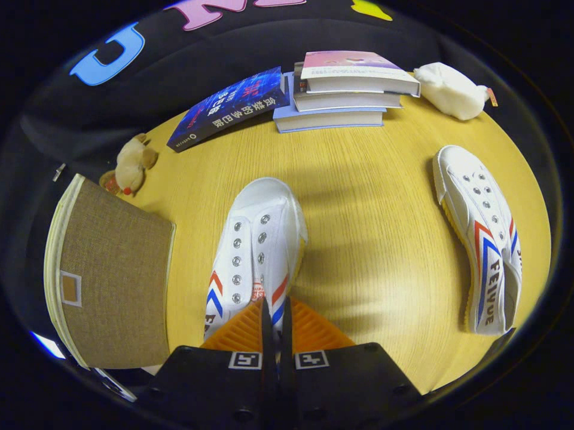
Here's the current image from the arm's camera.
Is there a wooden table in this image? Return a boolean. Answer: true
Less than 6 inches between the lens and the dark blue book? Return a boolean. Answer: false
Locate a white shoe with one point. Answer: (257,247)
